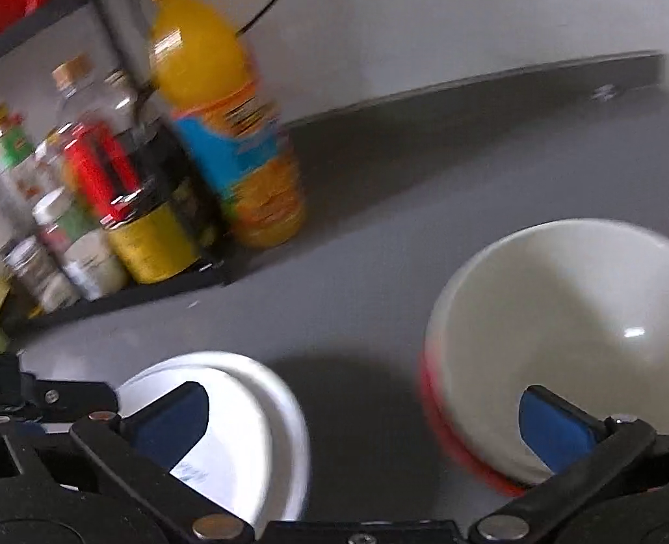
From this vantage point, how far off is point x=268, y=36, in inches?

21.0 in.

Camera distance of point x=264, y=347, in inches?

16.8 in.

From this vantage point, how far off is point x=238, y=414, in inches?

13.3 in.

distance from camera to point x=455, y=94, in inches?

22.6 in.

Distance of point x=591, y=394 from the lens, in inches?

10.9 in.

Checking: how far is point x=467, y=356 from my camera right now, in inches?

10.3 in.

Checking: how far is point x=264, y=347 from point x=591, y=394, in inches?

10.8 in.

